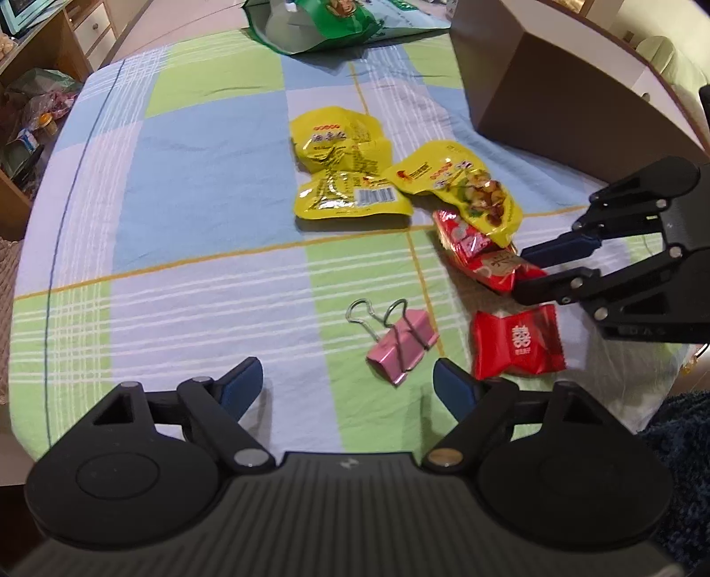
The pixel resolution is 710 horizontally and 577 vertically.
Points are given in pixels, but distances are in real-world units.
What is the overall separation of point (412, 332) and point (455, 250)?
6.1 centimetres

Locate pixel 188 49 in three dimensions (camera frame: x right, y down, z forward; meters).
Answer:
(-0.200, -0.291, 0.300)

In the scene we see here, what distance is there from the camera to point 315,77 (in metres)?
0.282

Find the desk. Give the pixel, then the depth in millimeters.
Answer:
[199,177], 229 millimeters

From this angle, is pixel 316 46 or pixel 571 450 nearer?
pixel 571 450

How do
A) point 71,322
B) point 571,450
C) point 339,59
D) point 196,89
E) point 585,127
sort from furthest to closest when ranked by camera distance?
point 339,59, point 196,89, point 585,127, point 71,322, point 571,450

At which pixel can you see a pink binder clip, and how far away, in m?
[401, 346], 0.187 m

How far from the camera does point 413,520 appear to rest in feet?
0.143

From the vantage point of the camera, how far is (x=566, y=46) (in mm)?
165

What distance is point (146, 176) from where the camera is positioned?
227mm

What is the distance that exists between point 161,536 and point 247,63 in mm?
384

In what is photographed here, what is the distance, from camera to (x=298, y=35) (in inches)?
10.68

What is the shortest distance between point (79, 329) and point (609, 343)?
1.351ft

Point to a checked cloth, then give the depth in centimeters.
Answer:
(213,275), 20.2 centimeters

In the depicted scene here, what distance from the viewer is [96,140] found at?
0.792ft

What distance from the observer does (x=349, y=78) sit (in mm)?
285

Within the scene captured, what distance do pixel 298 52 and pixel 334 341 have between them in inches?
11.76

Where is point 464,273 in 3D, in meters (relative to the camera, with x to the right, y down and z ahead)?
(0.076, -0.006, 0.208)

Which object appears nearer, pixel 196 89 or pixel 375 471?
pixel 375 471

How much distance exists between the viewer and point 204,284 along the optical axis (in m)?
0.200
